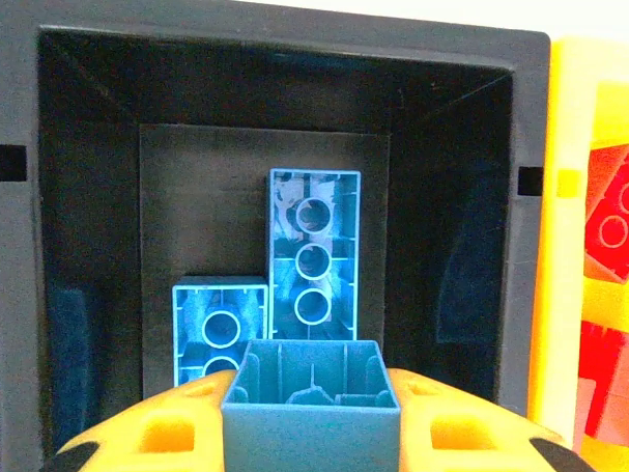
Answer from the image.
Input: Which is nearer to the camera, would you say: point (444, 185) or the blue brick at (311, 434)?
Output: blue brick at (311, 434)
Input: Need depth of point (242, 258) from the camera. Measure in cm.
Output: 16.0
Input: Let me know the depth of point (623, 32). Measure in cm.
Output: 18.6
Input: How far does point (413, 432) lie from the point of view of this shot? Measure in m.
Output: 0.068
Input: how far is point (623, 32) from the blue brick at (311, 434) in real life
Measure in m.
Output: 0.223
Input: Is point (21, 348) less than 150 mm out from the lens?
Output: yes
